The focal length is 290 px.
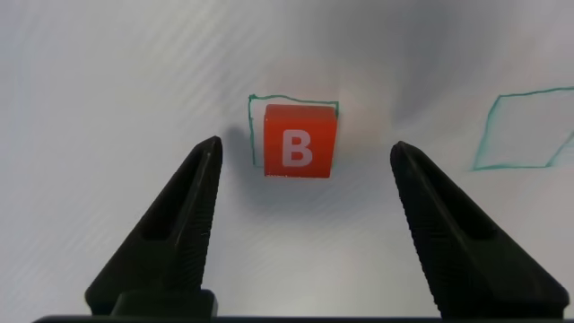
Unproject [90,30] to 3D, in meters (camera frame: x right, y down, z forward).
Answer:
(-0.076, -0.052, 0.114)

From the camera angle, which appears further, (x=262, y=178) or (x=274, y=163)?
(x=262, y=178)

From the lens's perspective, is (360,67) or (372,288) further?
(372,288)

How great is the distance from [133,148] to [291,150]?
7.9cm

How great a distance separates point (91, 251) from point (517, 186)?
0.248m

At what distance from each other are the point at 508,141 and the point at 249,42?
12.9 centimetres

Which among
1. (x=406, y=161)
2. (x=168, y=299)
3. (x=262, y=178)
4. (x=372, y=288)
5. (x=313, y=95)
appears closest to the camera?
(x=168, y=299)

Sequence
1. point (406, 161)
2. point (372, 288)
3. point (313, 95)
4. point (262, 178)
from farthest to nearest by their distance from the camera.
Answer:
point (372, 288) → point (262, 178) → point (313, 95) → point (406, 161)

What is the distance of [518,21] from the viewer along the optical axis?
0.365ft

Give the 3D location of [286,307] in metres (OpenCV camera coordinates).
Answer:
(0.003, 0.104, 0.205)

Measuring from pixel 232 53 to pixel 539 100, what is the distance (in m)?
0.136

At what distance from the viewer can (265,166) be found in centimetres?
13.0

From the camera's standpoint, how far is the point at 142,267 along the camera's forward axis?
2.70 inches

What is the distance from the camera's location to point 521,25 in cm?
11.2

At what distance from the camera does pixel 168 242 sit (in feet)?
0.244

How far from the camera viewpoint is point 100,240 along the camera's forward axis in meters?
0.173

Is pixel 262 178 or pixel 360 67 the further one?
pixel 262 178

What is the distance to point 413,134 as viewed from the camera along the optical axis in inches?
5.37

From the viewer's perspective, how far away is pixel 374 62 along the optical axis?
12.0cm

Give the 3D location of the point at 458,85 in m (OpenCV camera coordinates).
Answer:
(0.077, -0.032, 0.124)

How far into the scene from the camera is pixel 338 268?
0.604 feet

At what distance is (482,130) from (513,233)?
3.09 inches

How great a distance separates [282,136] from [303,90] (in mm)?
23
